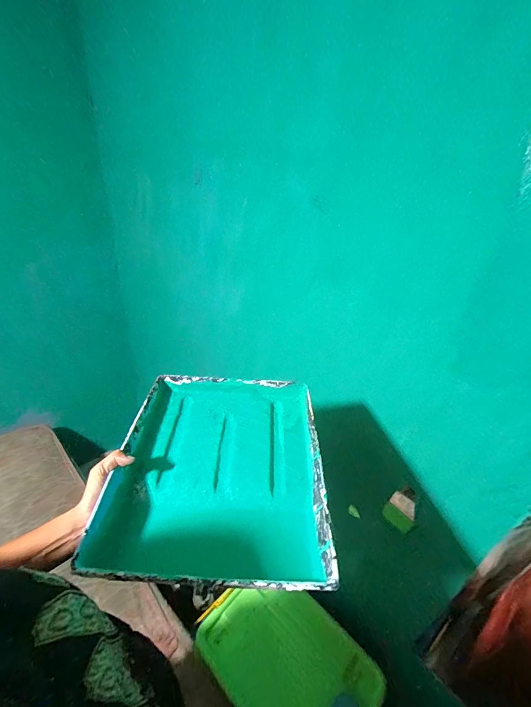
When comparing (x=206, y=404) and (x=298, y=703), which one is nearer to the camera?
(x=206, y=404)

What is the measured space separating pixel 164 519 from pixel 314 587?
22.0 centimetres

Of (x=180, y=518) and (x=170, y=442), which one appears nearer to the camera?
(x=180, y=518)

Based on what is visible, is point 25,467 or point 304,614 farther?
point 25,467

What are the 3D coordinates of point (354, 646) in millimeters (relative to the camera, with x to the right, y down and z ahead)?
(274, 903, 978)

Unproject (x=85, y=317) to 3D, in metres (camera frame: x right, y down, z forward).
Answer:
(-0.423, -0.085, 0.748)

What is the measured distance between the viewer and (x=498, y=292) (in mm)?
595

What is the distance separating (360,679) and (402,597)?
24.4cm

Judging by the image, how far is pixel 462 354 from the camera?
67.2cm

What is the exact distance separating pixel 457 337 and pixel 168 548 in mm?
656

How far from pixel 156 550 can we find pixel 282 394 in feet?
1.055

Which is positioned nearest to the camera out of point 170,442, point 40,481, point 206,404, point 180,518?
point 180,518

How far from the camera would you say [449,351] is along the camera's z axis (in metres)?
0.689

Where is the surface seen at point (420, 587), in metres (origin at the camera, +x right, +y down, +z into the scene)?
(0.472, 0.715, 0.968)

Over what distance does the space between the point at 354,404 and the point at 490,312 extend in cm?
36.1

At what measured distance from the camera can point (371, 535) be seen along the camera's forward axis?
99.0 cm

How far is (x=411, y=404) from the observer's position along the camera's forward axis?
75.7 centimetres

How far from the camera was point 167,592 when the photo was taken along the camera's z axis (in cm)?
118.7

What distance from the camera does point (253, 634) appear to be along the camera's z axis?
3.357 feet

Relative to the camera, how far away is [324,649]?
97.4cm

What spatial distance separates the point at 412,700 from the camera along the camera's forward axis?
3.015 ft

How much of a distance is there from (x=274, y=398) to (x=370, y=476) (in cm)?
47.5

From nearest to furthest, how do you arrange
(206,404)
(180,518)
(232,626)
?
(180,518) → (206,404) → (232,626)
